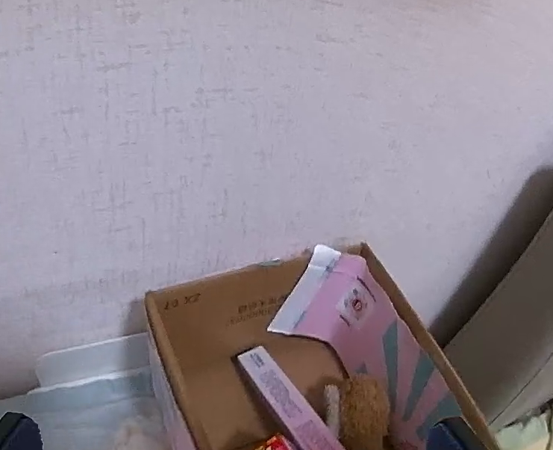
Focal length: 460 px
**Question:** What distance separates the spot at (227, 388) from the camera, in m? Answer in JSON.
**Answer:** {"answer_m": 0.331}

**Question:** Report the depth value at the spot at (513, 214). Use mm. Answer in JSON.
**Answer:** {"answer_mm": 418}

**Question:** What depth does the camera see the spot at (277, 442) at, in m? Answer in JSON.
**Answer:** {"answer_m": 0.271}

